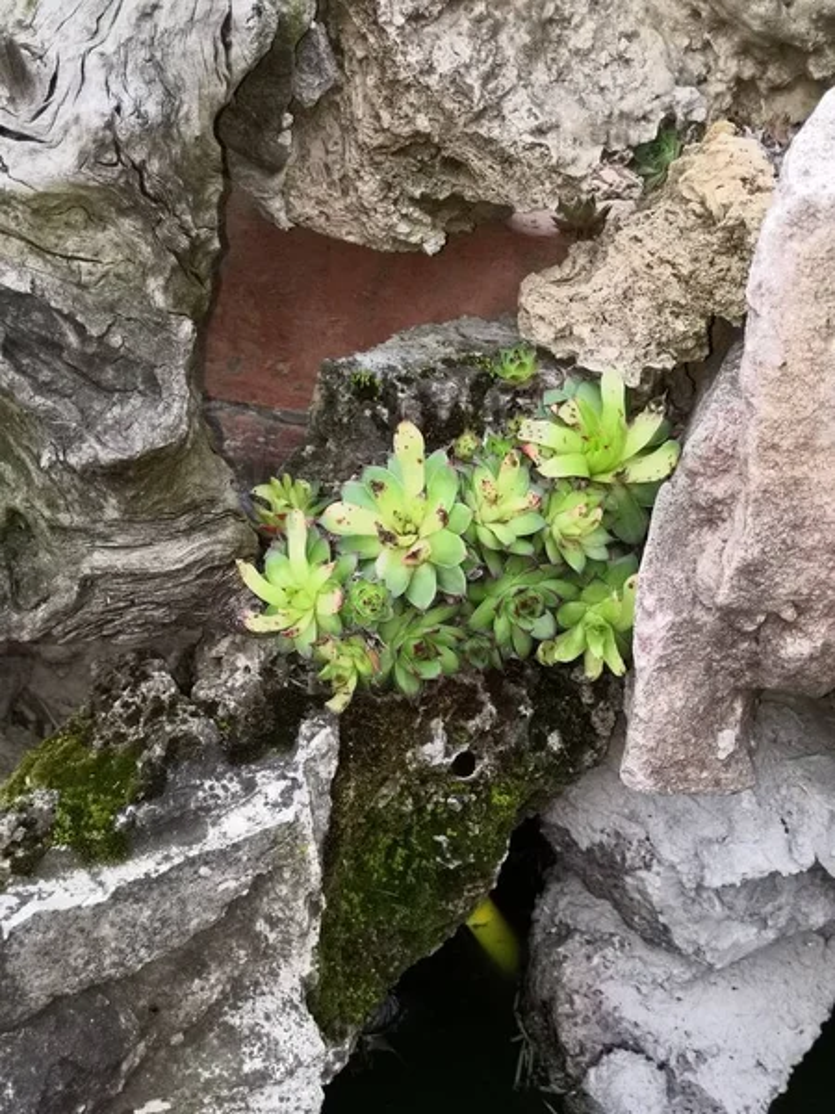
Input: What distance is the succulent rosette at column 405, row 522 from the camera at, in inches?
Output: Roughly 36 in.
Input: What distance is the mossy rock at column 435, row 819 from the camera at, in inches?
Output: Roughly 40 in.
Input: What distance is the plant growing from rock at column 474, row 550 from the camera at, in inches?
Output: Roughly 37 in.
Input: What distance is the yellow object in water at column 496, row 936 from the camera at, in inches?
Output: Roughly 49 in.
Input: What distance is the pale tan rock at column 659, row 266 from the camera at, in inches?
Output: Roughly 38 in.
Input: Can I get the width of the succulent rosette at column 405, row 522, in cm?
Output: It measures about 10 cm.
